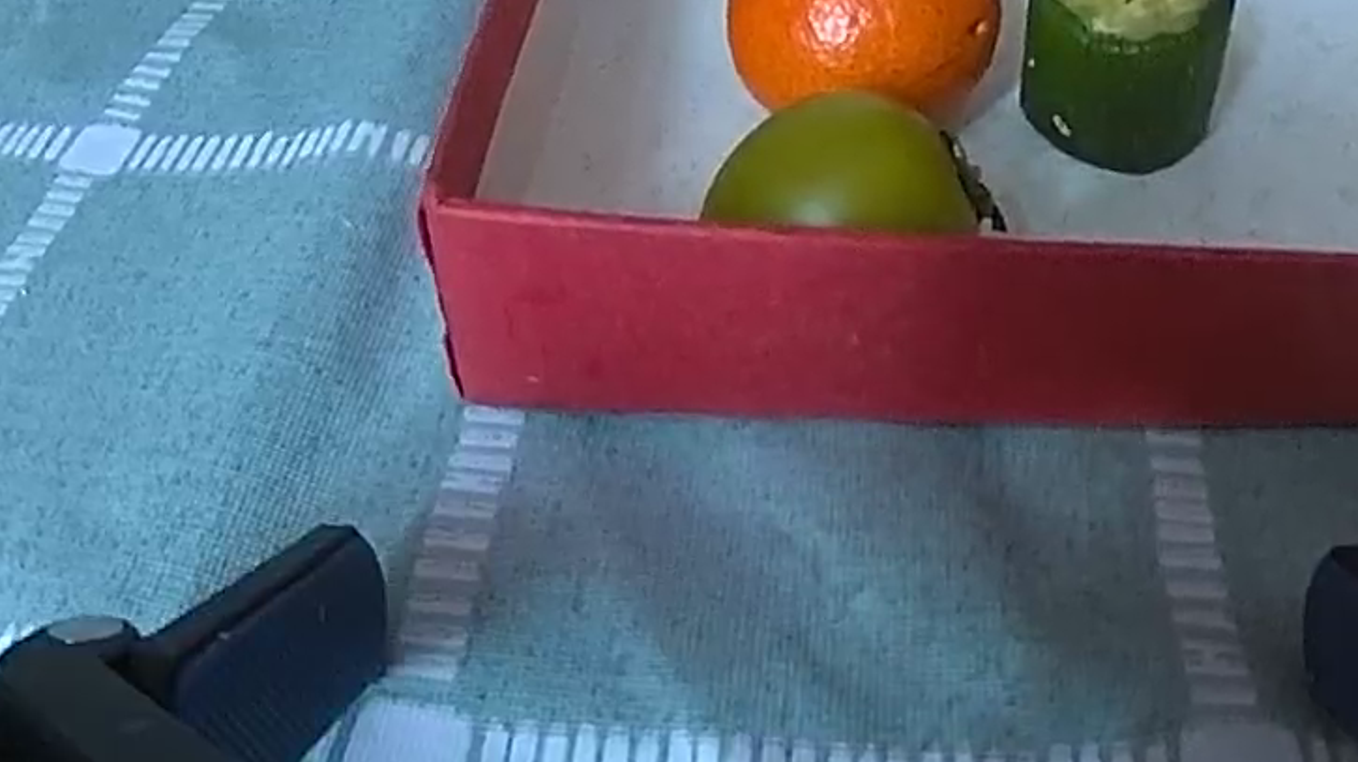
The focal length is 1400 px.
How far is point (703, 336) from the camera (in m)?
0.168
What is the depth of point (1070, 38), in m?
0.211
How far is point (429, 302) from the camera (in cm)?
19.4
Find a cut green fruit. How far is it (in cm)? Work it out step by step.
Pixel: (1128, 14)
Endpoints: (1026, 31), (1222, 67)
Size in pixels = sqrt((1222 - 1026)**2 + (67 - 31)**2) = 199 px
True size ~ 3.1 cm
Depth = focal length * true size / size in pixels = 1400 * 3.1 / 199 = 21.8 cm
